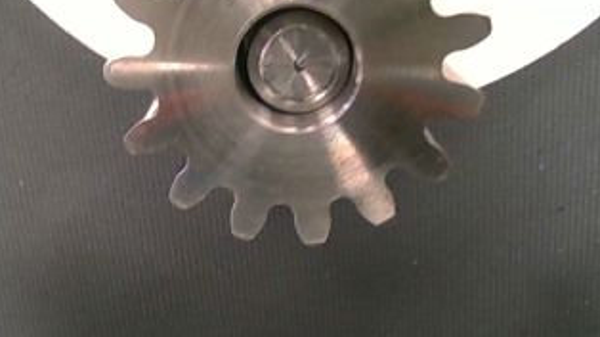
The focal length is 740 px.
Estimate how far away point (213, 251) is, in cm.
14.7
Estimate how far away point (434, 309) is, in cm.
15.0
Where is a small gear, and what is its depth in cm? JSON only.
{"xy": [299, 81], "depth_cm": 9.5}
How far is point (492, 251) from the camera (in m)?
0.145
